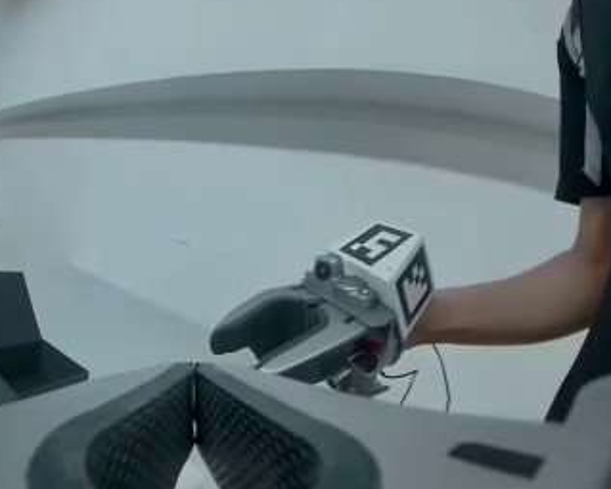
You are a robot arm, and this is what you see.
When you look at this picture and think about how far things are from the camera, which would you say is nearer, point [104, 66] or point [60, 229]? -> Point [104, 66], by the look of it.
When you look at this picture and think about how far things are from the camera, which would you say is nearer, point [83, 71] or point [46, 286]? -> Point [46, 286], by the look of it.
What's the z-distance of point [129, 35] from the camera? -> Roughly 0.792 m.
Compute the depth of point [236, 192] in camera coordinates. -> Looks like 0.849 m.
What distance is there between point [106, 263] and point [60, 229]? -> My estimate is 0.361 m.
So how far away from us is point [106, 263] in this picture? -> About 0.920 m from the camera.
